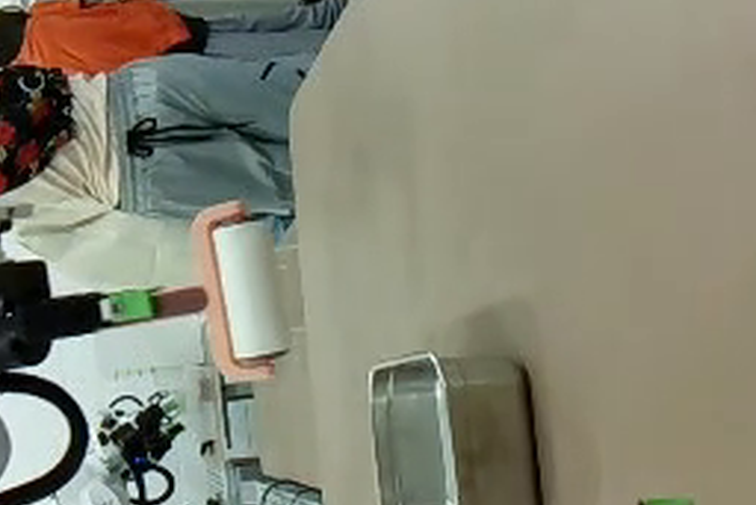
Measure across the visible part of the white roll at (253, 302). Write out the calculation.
Actual size ~ 10.1 cm
Edges: (239, 222), (263, 356)
Apparent size = sqrt((263 - 239)**2 + (356 - 222)**2) = 136 px
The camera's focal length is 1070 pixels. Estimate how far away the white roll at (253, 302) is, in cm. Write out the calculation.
Depth = focal length * actual size / apparent size = 1070 * 10.1 / 136 = 79.5 cm
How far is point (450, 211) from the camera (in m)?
0.741
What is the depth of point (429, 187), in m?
0.785
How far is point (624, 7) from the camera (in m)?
0.487
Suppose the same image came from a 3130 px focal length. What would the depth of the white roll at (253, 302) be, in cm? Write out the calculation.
Depth = focal length * actual size / apparent size = 3130 * 10.1 / 136 = 232.4 cm
